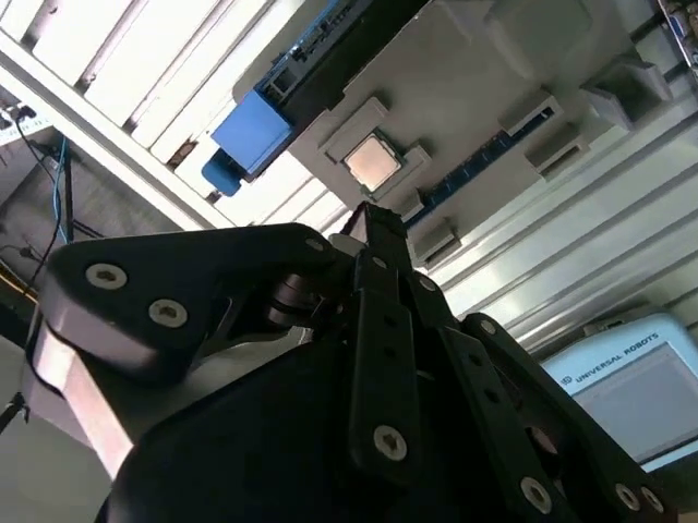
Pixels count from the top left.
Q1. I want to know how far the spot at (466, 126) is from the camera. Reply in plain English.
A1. Measured from the camera, the spot at (466, 126) is 31.1 centimetres away.

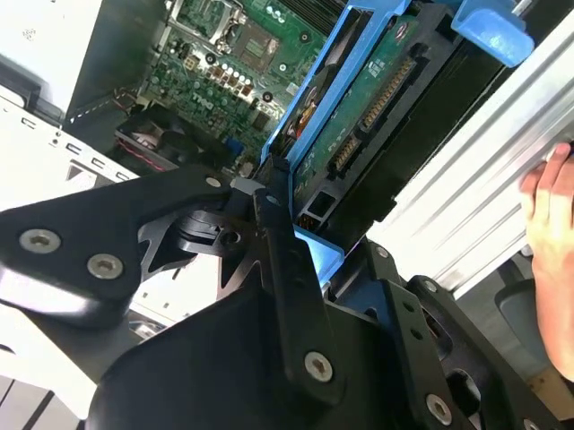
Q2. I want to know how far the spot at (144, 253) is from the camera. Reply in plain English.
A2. Measured from the camera, the spot at (144, 253) is 9.3 centimetres away.

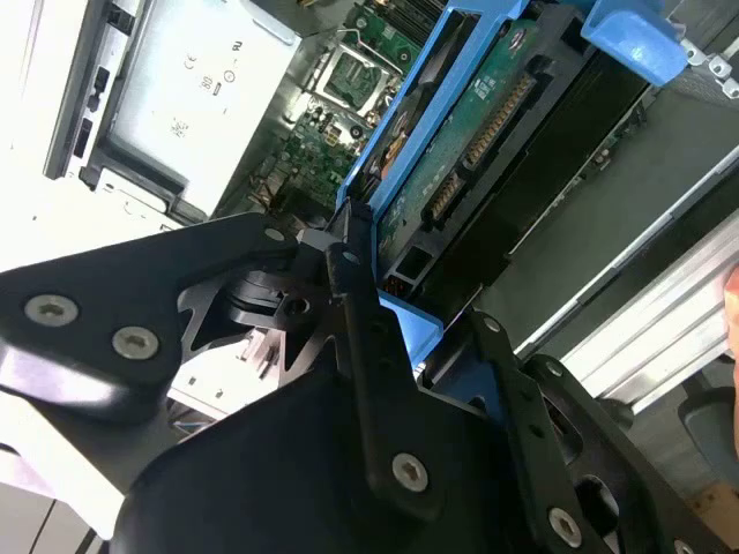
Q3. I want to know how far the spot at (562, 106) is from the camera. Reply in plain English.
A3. Measured from the camera, the spot at (562, 106) is 10.9 centimetres away.

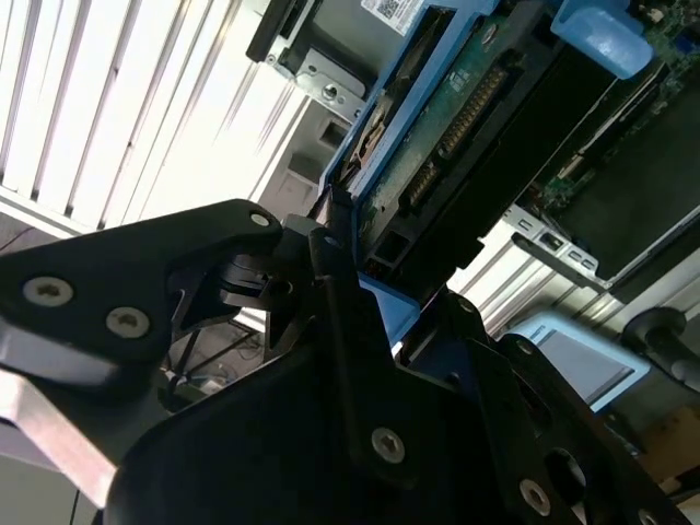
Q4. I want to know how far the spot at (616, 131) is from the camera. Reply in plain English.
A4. Measured from the camera, the spot at (616, 131) is 43.9 centimetres away.

